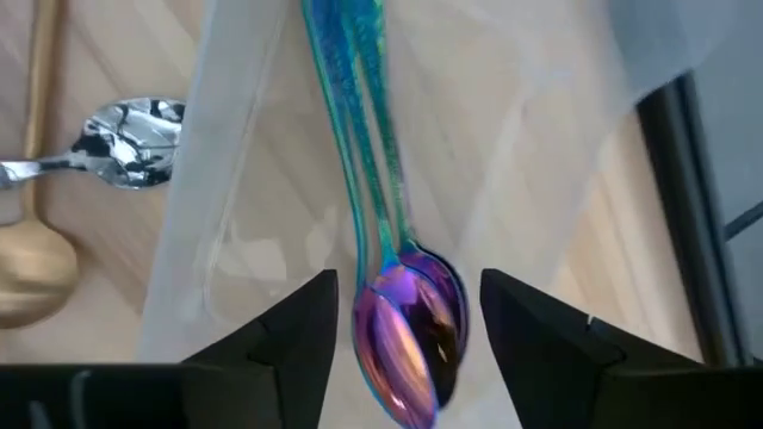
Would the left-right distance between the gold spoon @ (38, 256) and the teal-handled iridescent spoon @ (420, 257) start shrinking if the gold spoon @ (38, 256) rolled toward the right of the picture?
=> yes
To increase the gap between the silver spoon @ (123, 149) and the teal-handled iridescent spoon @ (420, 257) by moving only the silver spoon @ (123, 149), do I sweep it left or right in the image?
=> left
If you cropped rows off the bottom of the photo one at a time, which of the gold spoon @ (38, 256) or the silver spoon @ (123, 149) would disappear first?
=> the gold spoon
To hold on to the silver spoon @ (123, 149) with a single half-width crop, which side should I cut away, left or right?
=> right
